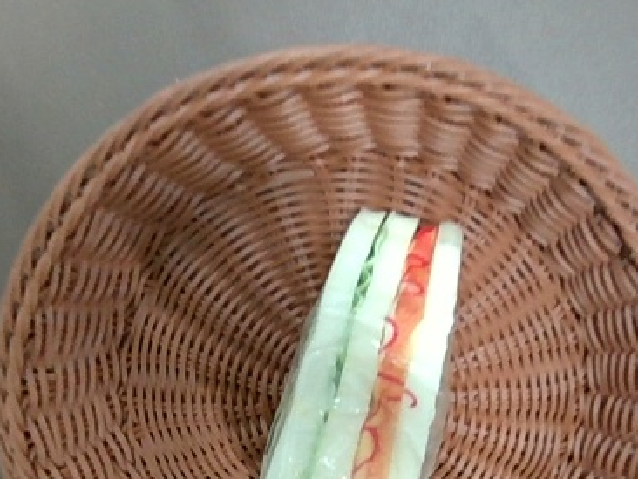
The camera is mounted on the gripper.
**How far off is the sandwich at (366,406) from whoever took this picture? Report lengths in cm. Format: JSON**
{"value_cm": 22.6}

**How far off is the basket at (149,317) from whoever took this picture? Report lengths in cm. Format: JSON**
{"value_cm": 32.0}

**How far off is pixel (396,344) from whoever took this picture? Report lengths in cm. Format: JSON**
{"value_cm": 24.4}

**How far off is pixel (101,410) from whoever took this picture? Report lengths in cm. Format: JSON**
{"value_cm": 31.4}

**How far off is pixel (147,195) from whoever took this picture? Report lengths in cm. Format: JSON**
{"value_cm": 29.4}

